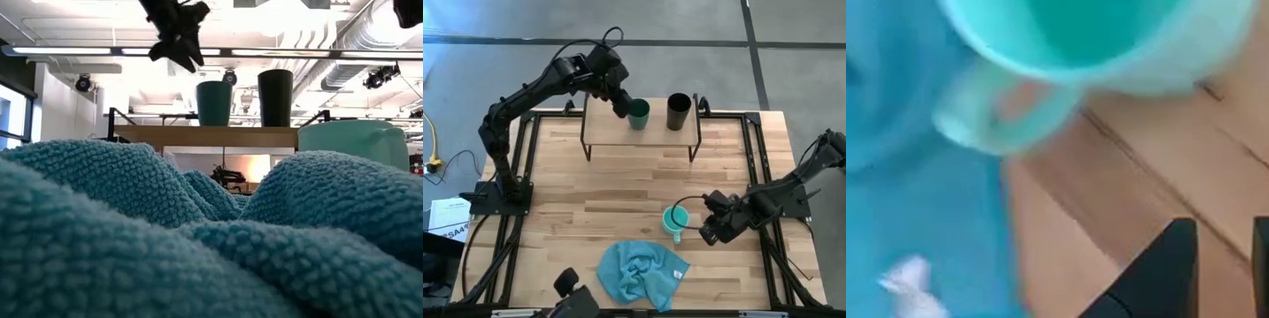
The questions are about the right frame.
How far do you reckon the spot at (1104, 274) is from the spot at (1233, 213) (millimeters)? 62 millimeters
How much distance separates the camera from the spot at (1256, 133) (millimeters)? 226 millimeters
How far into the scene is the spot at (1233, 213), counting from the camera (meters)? 0.231 meters
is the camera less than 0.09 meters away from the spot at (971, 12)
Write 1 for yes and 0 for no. 0
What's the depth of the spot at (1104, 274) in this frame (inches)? 10.1 inches
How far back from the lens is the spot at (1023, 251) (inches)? 10.7 inches
